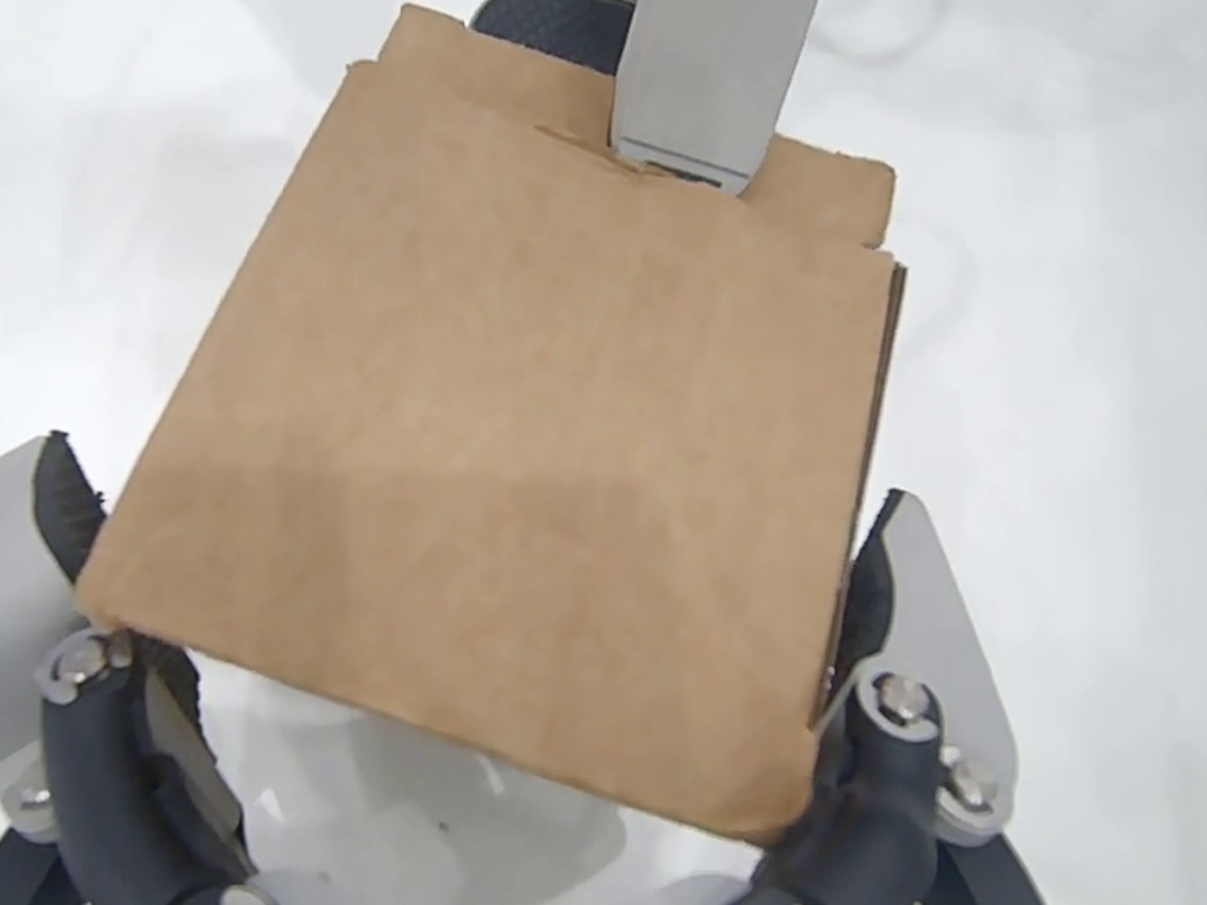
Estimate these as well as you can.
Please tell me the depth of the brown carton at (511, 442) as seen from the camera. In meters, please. 0.087
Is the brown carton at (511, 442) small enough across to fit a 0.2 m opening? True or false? True.
